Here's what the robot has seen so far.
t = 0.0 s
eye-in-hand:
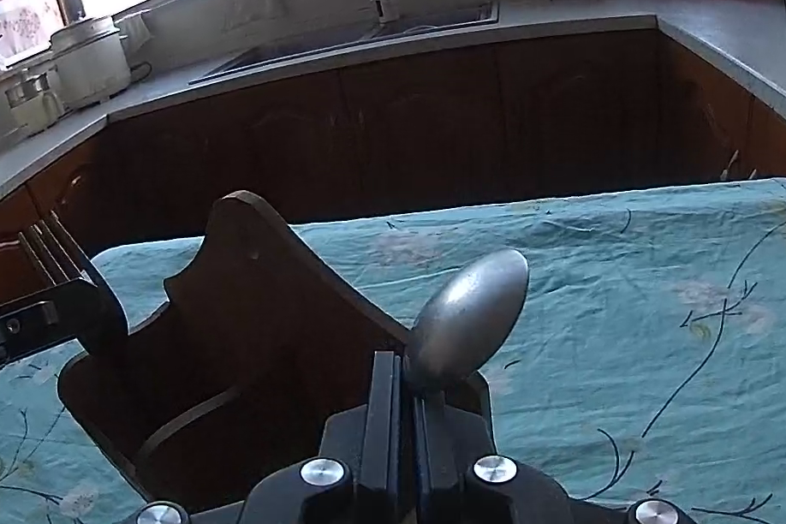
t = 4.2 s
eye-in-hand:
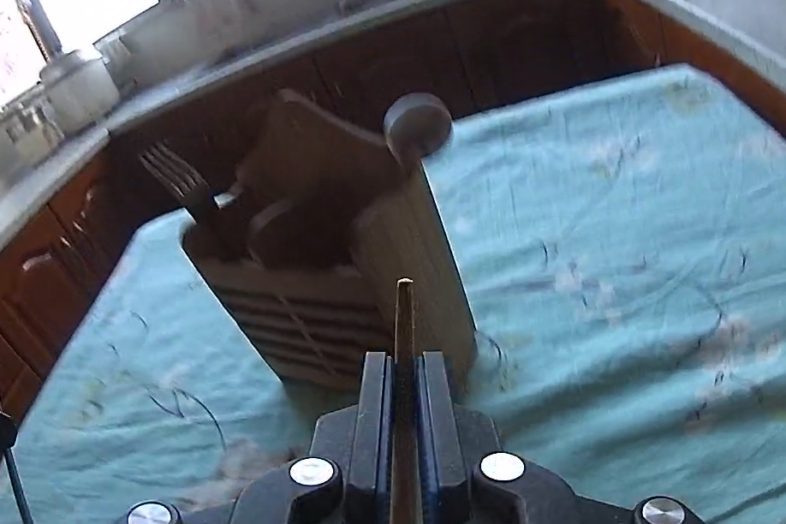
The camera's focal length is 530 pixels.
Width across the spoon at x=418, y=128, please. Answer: 3.7 cm.
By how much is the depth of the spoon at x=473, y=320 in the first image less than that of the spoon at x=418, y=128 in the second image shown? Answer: 16.7 cm.
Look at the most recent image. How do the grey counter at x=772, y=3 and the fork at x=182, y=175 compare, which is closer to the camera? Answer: The fork.
